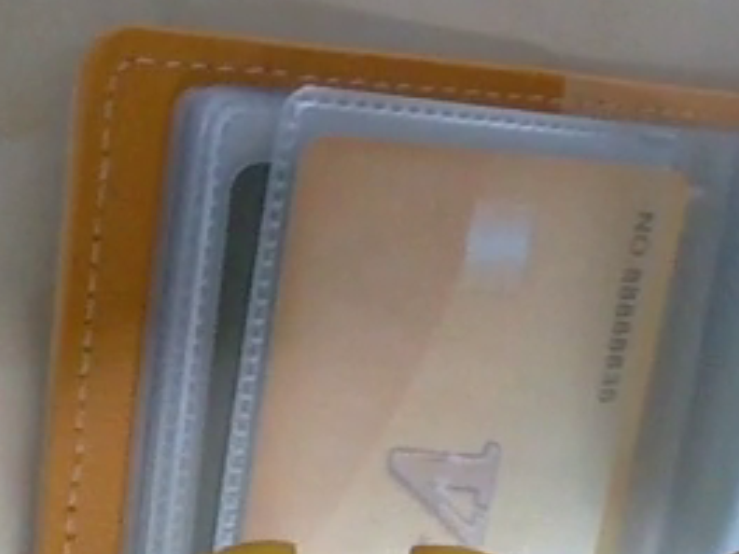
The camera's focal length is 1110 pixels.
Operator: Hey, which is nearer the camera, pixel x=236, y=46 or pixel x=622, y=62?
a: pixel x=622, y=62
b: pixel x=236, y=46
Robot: b
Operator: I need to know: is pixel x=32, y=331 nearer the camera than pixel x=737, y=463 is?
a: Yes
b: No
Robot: a
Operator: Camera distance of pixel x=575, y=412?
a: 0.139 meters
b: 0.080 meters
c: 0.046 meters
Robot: a
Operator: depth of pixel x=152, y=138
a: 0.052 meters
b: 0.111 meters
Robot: b
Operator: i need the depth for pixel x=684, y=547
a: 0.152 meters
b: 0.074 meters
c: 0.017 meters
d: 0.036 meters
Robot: a
